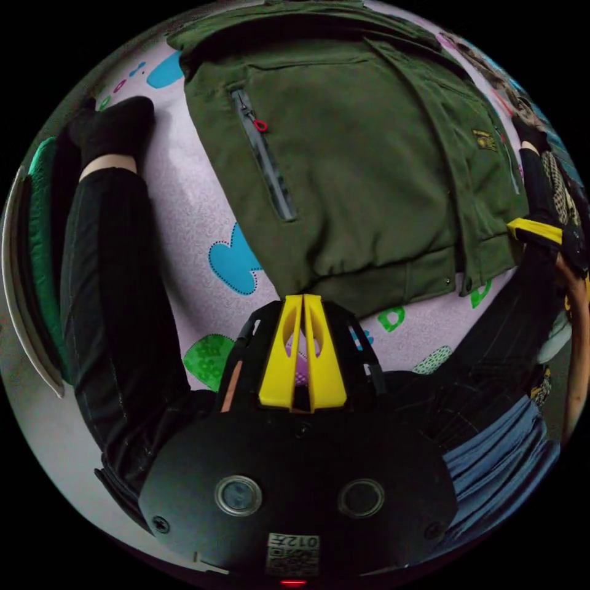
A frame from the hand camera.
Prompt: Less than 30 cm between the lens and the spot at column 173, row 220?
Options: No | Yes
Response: Yes

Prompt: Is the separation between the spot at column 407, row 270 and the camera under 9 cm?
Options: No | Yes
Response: No

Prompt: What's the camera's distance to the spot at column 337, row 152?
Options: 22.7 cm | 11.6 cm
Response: 11.6 cm

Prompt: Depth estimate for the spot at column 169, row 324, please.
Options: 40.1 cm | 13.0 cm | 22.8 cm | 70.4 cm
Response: 13.0 cm

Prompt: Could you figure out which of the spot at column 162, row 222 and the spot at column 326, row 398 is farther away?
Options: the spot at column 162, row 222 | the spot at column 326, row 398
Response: the spot at column 162, row 222

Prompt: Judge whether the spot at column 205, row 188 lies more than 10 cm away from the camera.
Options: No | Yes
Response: Yes

